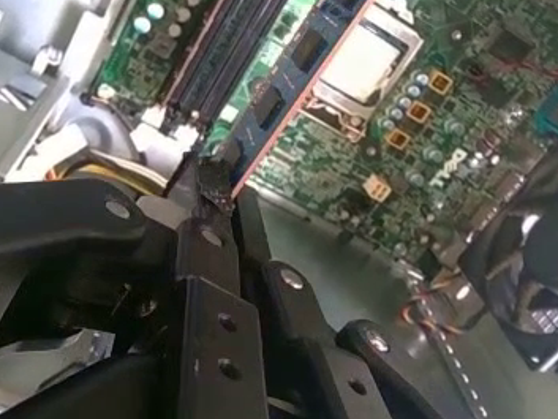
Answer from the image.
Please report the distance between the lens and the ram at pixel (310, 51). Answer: 15.3 cm
